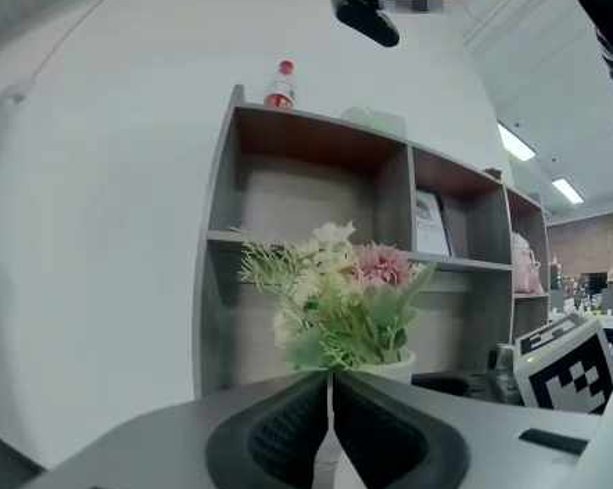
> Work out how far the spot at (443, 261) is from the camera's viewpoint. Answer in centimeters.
I'd estimate 32.7 centimeters.
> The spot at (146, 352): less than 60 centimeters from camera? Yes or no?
yes
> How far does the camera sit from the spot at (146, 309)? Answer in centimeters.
About 35.4 centimeters from the camera.
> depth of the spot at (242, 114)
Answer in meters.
About 0.335 meters.
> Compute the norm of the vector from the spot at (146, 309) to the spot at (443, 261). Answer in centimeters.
Somewhere around 57.2 centimeters.
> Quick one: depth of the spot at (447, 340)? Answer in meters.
Close to 0.451 meters.
